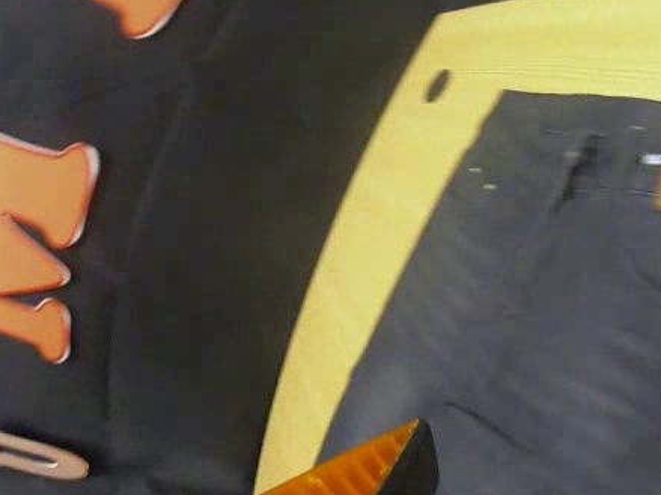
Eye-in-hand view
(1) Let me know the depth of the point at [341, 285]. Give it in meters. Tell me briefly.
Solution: Approximately 0.677m.
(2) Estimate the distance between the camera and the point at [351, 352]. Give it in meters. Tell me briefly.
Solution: It's roughly 0.592m from the lens.
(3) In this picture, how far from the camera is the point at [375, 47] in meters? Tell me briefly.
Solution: The camera is 0.665m from the point at [375, 47].
